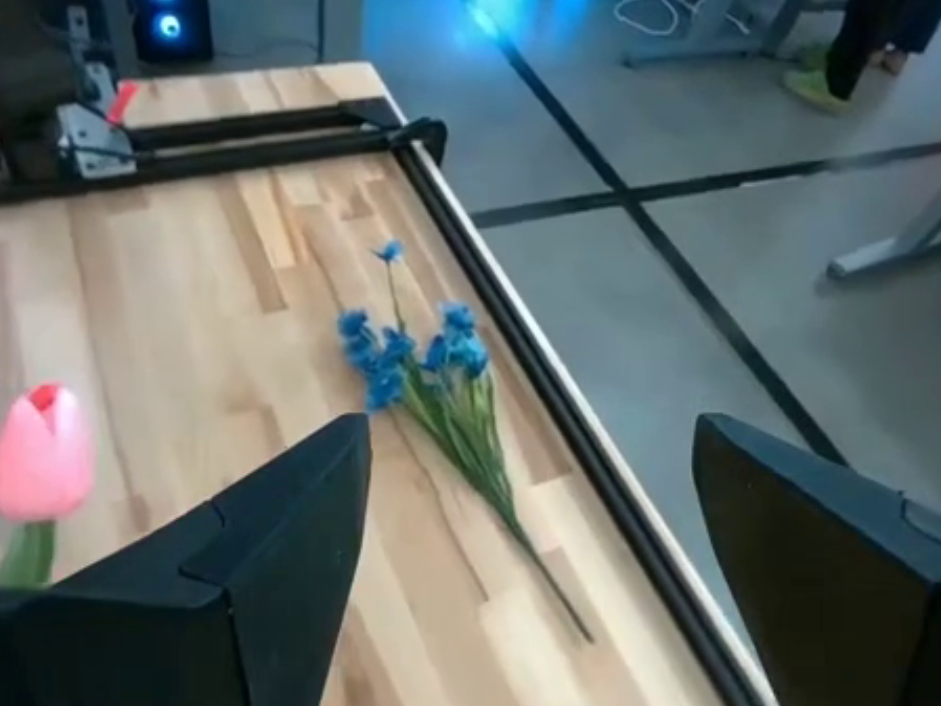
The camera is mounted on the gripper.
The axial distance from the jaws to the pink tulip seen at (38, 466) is 88 millimeters.
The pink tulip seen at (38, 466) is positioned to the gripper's left.
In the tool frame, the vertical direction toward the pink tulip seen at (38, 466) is down.
